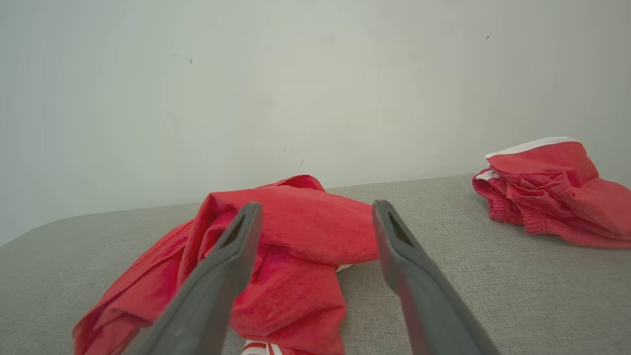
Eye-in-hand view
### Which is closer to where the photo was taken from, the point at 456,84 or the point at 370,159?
The point at 456,84 is nearer the lens.

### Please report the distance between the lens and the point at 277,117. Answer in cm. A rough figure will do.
That's 58cm.

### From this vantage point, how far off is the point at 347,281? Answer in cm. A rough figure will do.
Its depth is about 26cm.

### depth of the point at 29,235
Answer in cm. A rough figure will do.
52cm from the camera.

